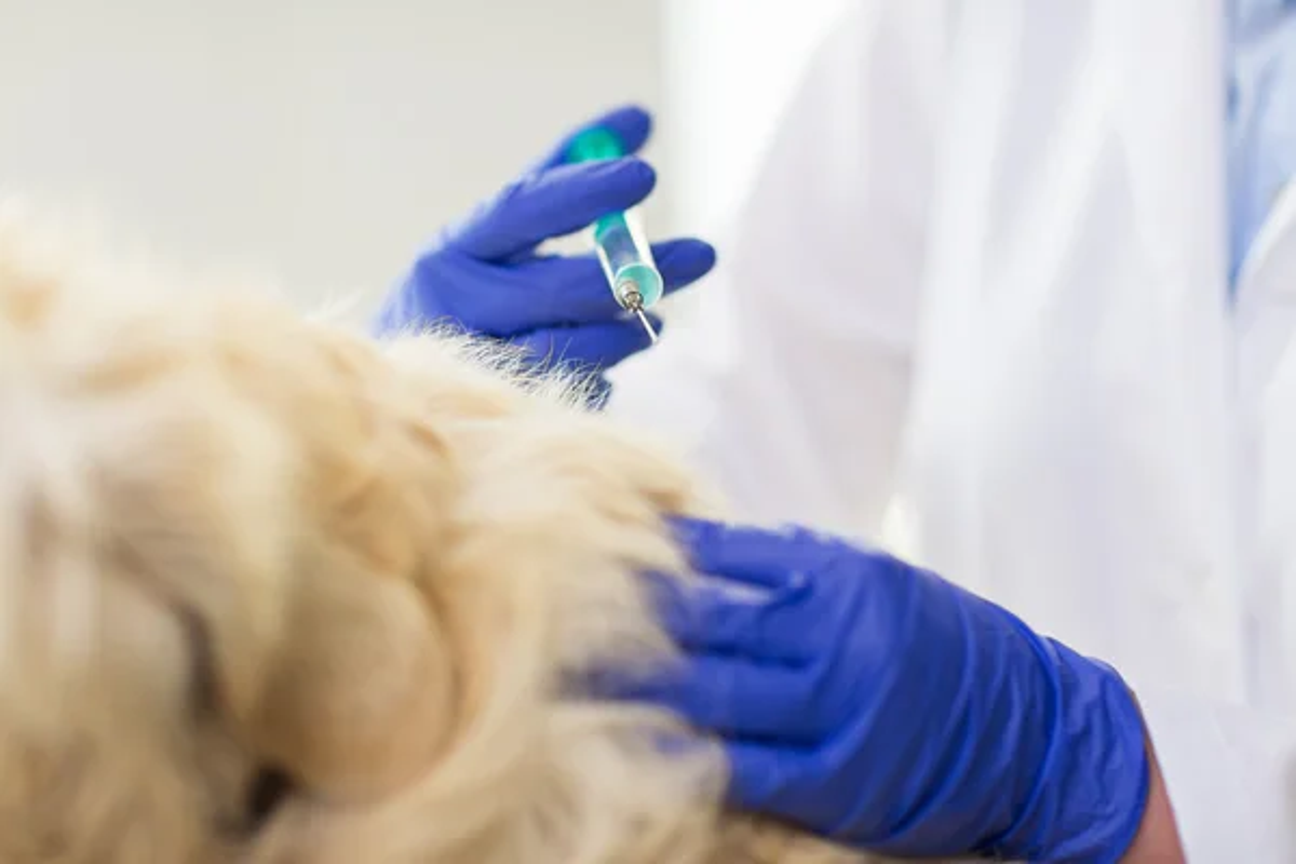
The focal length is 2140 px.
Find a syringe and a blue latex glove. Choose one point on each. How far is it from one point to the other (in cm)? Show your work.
Syringe: at (621, 236), depth ≈ 87.0 cm
Blue latex glove: at (532, 281), depth ≈ 86.4 cm
Gap across the image ≈ 4.0 cm
Depth gap = 87.0 - 86.4 = 0.6 cm
Distance = sqrt(gap across the image^2 + depth gap^2) = sqrt(4.0^2 + 0.6^2) = 4.0 cm
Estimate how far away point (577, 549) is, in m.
0.562
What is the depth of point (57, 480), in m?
0.507
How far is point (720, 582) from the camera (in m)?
0.603
